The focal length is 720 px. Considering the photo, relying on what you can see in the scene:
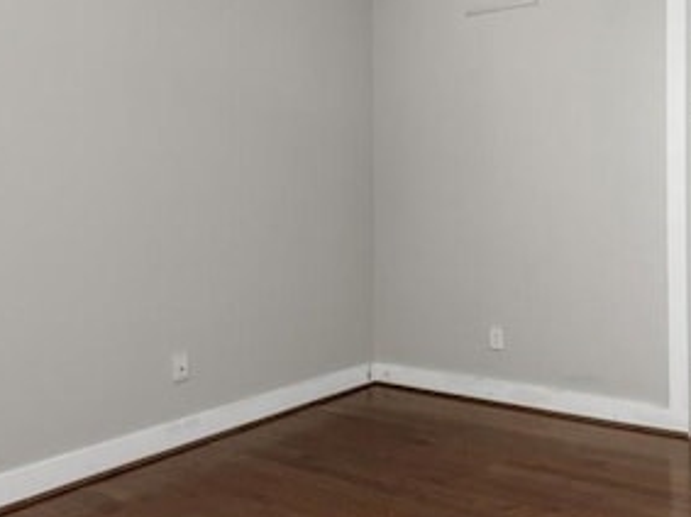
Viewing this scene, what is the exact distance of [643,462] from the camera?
296 cm

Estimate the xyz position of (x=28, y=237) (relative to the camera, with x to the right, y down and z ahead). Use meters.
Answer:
(-1.14, -0.09, 2.93)

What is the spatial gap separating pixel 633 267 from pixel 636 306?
0.19 meters

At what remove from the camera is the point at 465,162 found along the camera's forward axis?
3.95 meters

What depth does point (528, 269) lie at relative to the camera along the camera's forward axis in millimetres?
3728

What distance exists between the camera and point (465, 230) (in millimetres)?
3982

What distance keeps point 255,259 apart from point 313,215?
1.52 ft

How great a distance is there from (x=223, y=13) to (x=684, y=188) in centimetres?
234

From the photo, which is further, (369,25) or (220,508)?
(369,25)

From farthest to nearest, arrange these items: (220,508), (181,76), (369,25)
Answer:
(369,25)
(181,76)
(220,508)

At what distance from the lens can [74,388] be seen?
3.12 metres

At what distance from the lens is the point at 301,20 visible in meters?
3.91

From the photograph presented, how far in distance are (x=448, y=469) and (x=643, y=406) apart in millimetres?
1044

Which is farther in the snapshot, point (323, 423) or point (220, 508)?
point (323, 423)

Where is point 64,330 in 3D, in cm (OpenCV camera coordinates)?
(-105, 26, 307)

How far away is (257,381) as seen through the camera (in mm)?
3822

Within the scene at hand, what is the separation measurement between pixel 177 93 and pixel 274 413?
1.67 meters

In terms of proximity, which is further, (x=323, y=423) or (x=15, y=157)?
(x=323, y=423)

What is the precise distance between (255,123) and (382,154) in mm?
918

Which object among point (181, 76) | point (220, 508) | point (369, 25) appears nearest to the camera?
point (220, 508)

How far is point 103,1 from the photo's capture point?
10.1 feet

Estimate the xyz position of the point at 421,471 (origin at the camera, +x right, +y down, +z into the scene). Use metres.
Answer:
(0.33, 0.87, 3.04)

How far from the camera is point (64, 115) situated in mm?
3002
